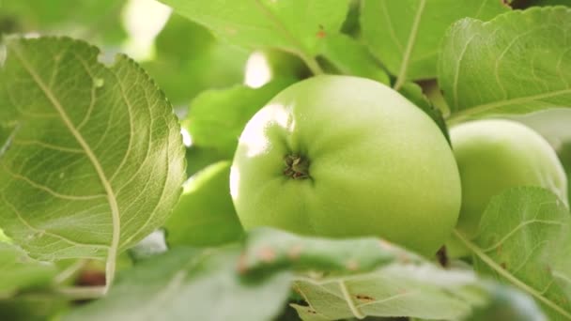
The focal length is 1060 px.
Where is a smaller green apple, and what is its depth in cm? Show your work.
Position in the image: (501, 164)
Edge pixels: (460, 174), (554, 152)
Apparent span = sqrt((554 - 460)^2 + (174 - 152)^2) = 97 px
Actual span ≈ 3.4 cm
Depth = focal length * actual span / apparent span = 1060 * 3.4 / 97 = 37.2 cm
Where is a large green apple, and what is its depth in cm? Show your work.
Position in the image: (347, 166)
Edge pixels: (239, 145), (459, 187)
Apparent span = sqrt((459 - 239)^2 + (187 - 145)^2) = 224 px
Actual span ≈ 6.4 cm
Depth = focal length * actual span / apparent span = 1060 * 6.4 / 224 = 30.3 cm
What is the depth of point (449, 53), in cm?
33.7
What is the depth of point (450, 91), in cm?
35.2
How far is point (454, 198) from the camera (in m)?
0.309
